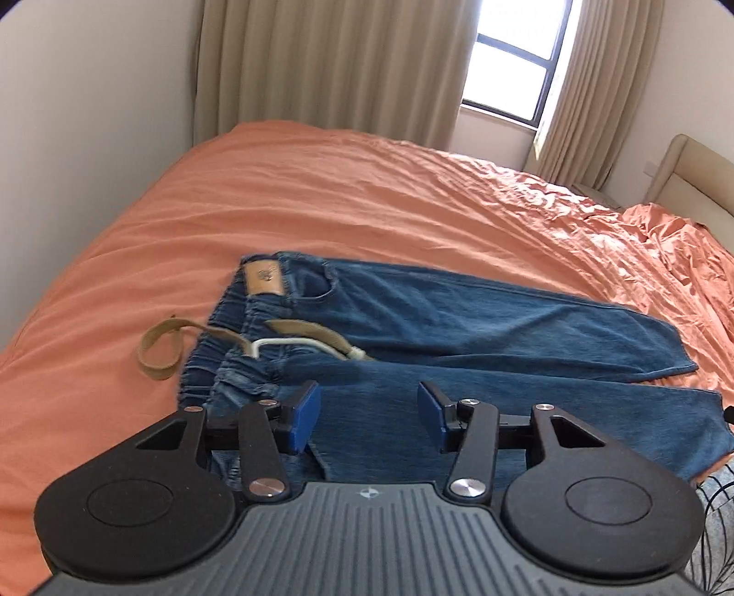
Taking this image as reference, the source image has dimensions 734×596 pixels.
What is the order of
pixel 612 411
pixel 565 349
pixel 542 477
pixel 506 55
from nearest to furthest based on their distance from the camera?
1. pixel 542 477
2. pixel 612 411
3. pixel 565 349
4. pixel 506 55

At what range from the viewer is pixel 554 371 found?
1.422ft

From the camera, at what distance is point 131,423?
254 millimetres

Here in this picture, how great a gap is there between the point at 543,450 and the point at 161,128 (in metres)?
1.759

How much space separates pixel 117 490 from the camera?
0.049 metres

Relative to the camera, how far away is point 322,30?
1246 mm

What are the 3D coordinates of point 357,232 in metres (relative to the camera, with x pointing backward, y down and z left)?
(-0.578, -0.130, 0.021)

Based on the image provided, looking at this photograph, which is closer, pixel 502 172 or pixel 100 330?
pixel 100 330

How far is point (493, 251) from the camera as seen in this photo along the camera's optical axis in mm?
657

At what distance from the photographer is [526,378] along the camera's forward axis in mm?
380

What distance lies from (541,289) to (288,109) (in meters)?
1.551

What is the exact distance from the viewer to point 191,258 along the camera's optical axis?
44.8 centimetres

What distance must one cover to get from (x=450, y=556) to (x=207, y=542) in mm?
40

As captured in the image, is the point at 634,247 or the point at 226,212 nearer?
the point at 226,212

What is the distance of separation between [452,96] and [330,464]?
1.791m

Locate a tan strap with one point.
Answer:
(161, 349)

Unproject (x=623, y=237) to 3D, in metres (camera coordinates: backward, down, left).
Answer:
(-0.938, -0.251, -0.890)

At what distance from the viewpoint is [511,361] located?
0.421 meters
